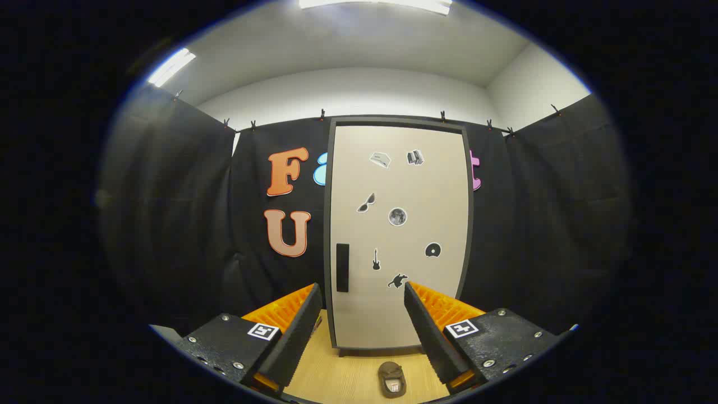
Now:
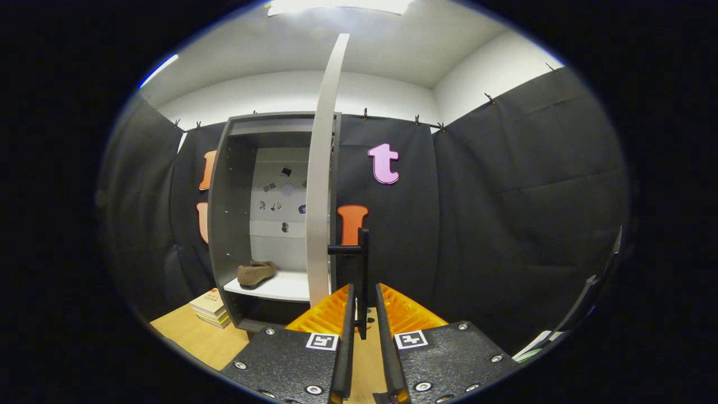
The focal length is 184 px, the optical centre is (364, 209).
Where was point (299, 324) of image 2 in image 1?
on the gripper
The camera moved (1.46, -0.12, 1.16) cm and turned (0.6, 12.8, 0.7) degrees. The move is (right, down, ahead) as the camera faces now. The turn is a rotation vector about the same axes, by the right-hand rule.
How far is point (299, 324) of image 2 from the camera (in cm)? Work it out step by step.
Match in image 1: it moves with the camera, so can't triangulate
Depth by eye ≈ 7.9 cm
